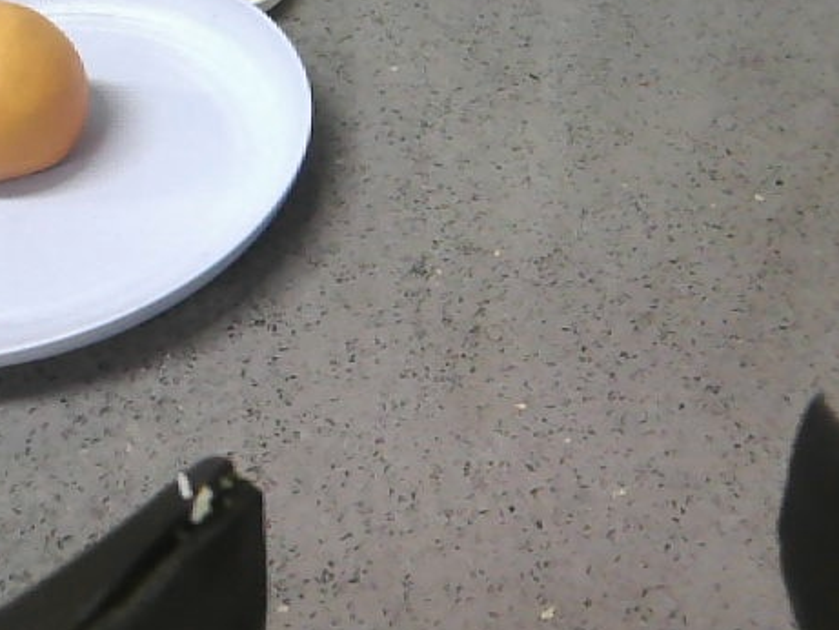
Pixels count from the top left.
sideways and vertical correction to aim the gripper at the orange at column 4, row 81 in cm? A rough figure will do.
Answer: That's 18 cm left and 2 cm up.
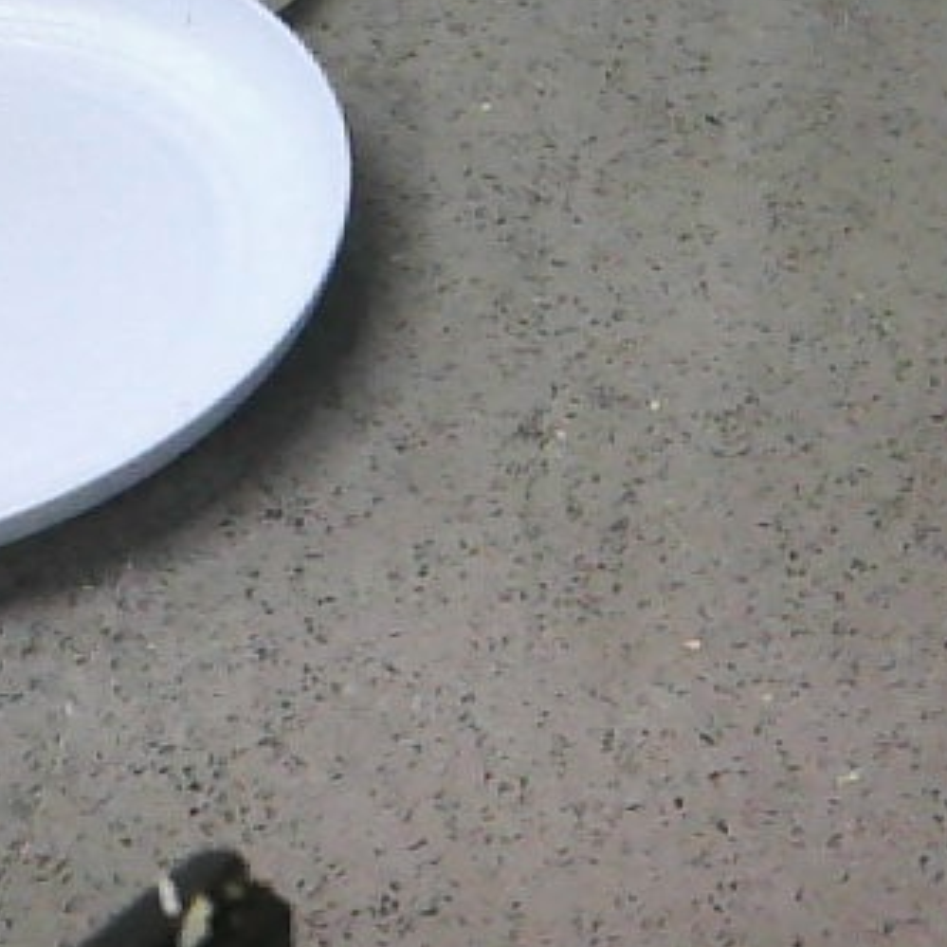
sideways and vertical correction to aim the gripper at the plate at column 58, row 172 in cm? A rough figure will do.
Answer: That's 17 cm left and 3 cm up.
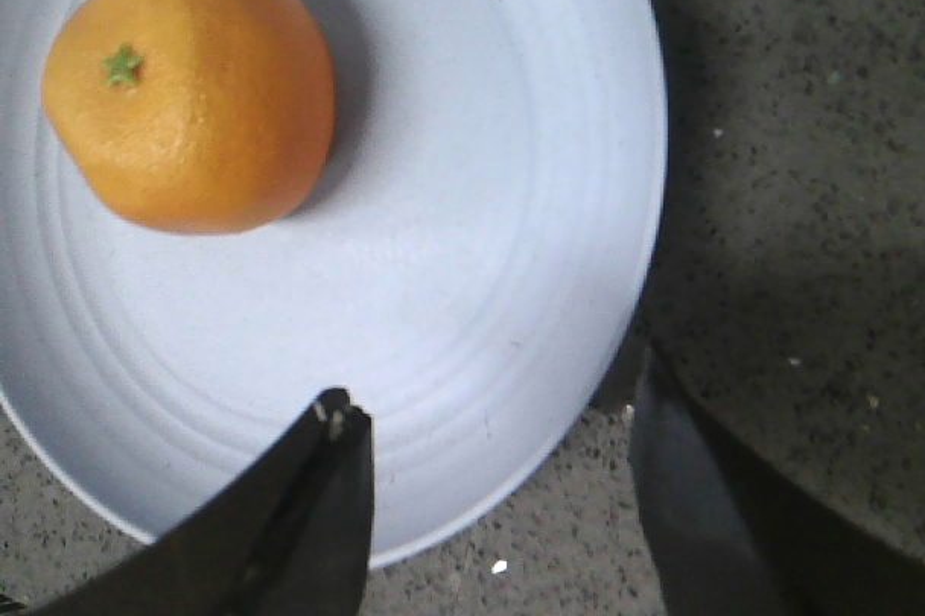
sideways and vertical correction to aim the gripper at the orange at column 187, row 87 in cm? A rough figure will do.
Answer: That's 7 cm left and 4 cm up.
